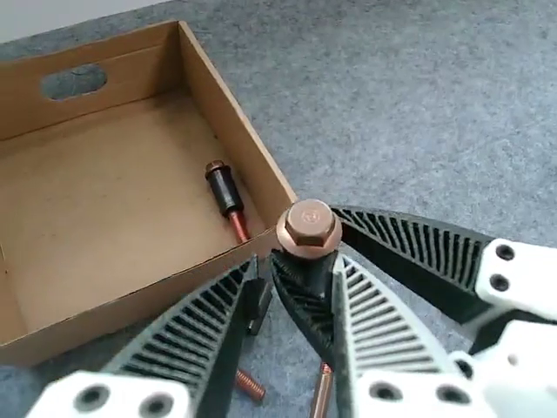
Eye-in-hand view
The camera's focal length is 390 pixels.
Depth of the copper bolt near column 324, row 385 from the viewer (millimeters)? 238 mm
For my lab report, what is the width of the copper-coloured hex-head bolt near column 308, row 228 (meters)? 0.017 m
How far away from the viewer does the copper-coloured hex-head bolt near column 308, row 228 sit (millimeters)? 111 mm
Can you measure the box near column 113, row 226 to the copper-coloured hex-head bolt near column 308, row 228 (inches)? 7.6 in
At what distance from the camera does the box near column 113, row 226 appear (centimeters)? 26.5 cm
